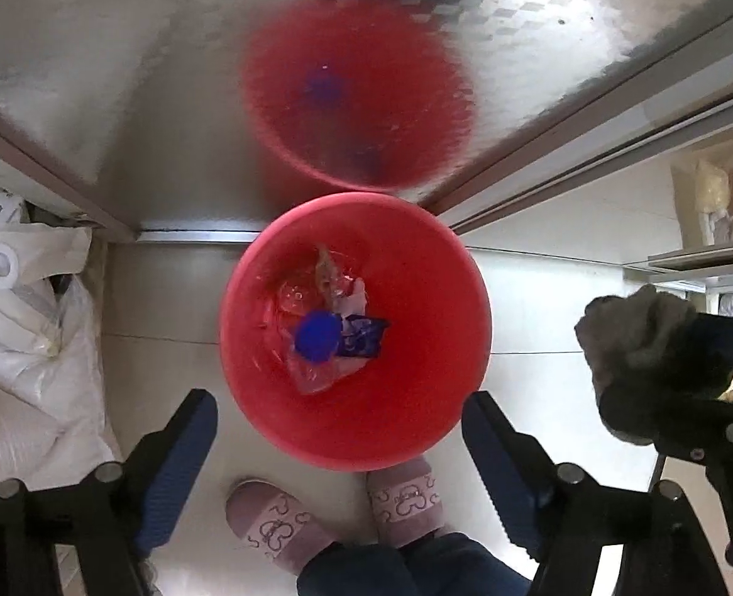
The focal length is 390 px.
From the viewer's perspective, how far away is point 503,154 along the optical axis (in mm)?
231

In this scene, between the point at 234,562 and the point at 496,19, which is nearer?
the point at 496,19

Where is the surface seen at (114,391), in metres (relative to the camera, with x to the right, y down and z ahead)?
(-0.346, 0.132, 0.443)

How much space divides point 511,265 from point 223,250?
1.440ft

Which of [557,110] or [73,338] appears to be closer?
[557,110]

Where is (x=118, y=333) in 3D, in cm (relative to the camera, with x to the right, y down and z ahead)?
(-33.7, 5.1, 44.9)

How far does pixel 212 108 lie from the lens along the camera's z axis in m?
0.175

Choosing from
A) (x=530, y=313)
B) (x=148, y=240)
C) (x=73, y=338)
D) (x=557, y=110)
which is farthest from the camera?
(x=530, y=313)

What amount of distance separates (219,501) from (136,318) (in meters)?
0.288

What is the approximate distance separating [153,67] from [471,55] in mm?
137

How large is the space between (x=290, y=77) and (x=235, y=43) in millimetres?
33

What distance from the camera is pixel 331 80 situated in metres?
0.157

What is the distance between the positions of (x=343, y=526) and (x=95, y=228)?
0.535 metres

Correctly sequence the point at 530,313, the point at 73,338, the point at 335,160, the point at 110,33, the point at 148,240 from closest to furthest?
the point at 110,33 < the point at 335,160 < the point at 73,338 < the point at 148,240 < the point at 530,313

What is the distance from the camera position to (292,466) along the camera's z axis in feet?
1.668

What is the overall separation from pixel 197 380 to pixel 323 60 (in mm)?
449

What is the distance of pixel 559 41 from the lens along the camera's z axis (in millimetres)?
114

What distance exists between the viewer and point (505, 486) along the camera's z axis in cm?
8.5

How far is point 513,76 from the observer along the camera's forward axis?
14.3 cm

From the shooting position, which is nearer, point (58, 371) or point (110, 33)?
point (110, 33)

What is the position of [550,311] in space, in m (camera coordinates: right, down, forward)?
(0.319, 0.024, 0.617)

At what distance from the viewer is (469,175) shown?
0.282 m

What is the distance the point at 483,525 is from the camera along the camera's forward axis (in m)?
0.559
